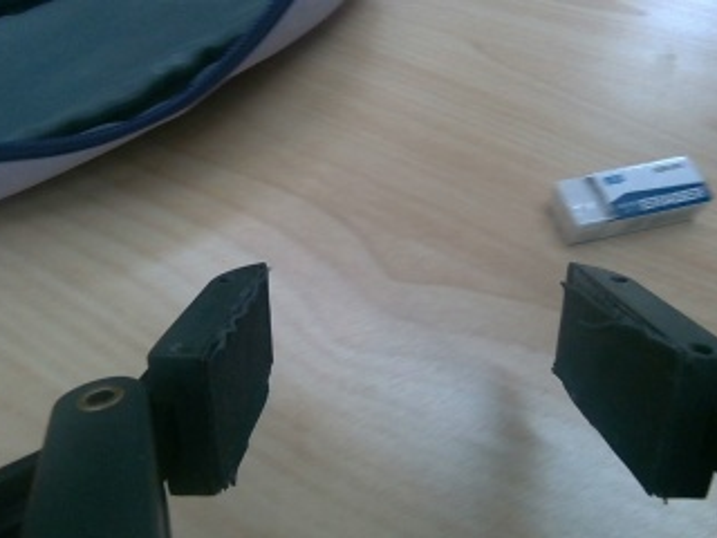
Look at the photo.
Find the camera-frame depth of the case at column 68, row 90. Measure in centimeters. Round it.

The estimated depth of the case at column 68, row 90 from the camera is 18 cm.

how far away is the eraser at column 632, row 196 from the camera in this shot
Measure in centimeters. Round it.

The distance between the camera and the eraser at column 632, row 196 comes out to 14 cm.

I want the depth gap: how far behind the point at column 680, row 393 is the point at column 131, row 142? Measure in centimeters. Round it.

The depth gap between the point at column 680, row 393 and the farther point at column 131, row 142 is 11 cm.

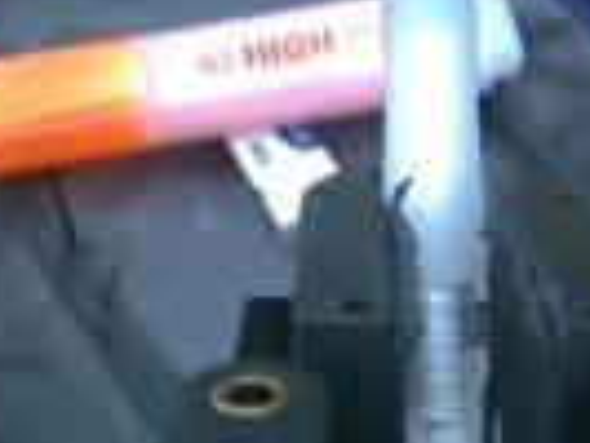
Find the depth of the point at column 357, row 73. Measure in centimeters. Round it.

The estimated depth of the point at column 357, row 73 from the camera is 20 cm.

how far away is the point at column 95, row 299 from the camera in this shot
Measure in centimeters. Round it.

The distance between the camera and the point at column 95, row 299 comes out to 21 cm.

